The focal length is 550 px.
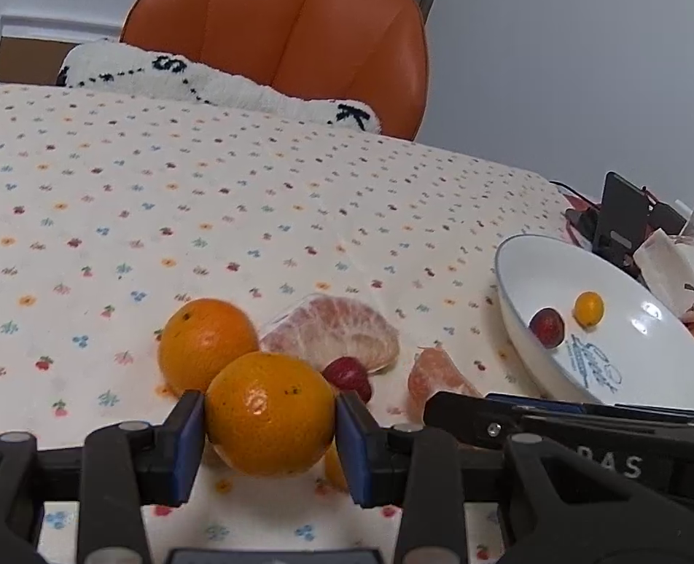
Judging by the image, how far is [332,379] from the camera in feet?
0.763

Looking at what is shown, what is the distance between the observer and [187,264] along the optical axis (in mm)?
287

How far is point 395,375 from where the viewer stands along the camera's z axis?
0.277m

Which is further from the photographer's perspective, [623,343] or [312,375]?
[623,343]

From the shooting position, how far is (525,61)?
1.363 metres

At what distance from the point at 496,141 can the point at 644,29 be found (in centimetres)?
56.2

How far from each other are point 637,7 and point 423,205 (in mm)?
1011

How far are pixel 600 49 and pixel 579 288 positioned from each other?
1.024 metres

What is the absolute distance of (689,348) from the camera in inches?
14.42

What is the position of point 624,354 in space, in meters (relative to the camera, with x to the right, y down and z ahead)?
(0.214, 0.055, 0.375)

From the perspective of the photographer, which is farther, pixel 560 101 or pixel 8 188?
pixel 560 101

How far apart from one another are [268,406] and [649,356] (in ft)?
1.156

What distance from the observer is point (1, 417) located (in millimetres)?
170

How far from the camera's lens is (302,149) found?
478 mm

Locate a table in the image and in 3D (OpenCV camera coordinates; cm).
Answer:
(2, 197), at (-20.3, -5.1, 27.3)

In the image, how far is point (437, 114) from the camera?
171.2cm

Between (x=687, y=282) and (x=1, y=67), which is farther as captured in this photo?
(x=1, y=67)

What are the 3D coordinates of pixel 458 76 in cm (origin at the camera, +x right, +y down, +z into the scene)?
(36.7, -64.8, 161.9)
